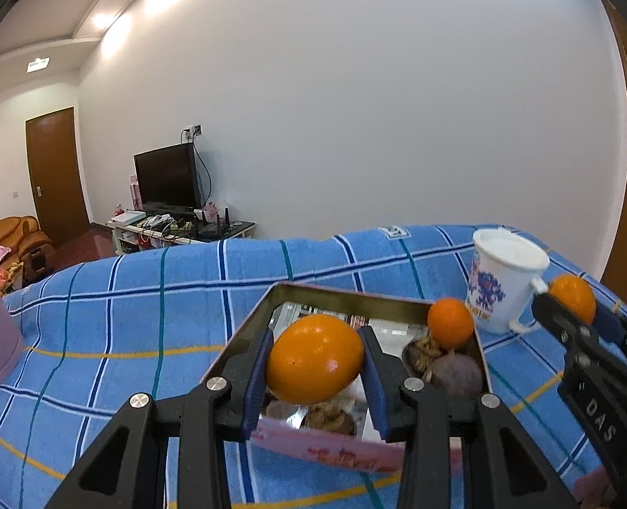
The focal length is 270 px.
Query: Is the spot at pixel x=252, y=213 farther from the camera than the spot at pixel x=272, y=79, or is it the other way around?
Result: The spot at pixel x=252, y=213
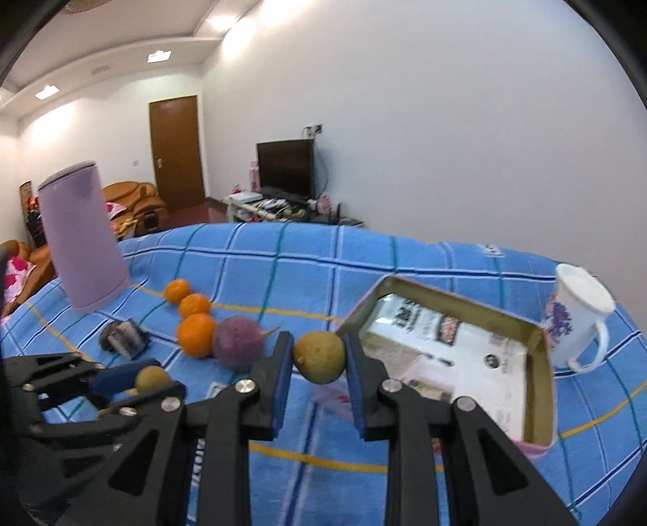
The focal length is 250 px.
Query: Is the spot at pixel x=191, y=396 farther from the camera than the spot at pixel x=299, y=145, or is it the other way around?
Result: The spot at pixel x=299, y=145
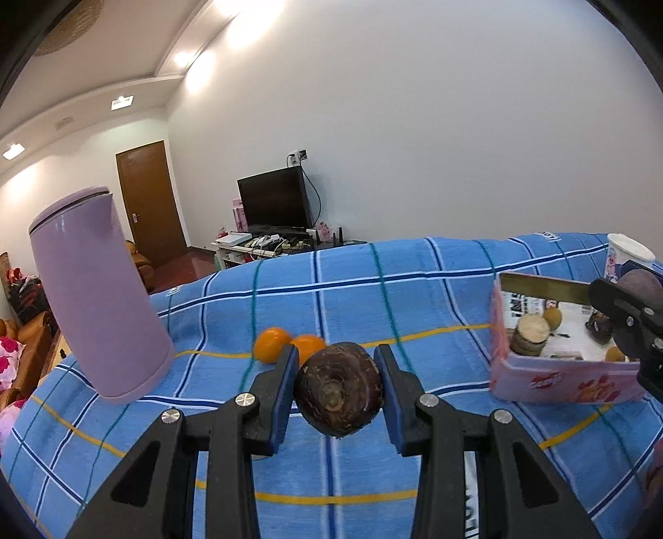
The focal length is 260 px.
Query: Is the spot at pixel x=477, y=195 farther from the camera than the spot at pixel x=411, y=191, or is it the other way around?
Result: The spot at pixel x=411, y=191
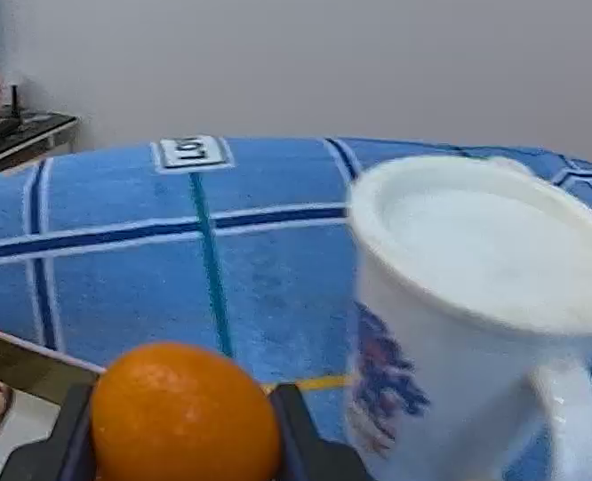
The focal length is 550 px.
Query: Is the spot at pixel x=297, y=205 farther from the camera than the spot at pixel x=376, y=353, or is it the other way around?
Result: The spot at pixel x=297, y=205
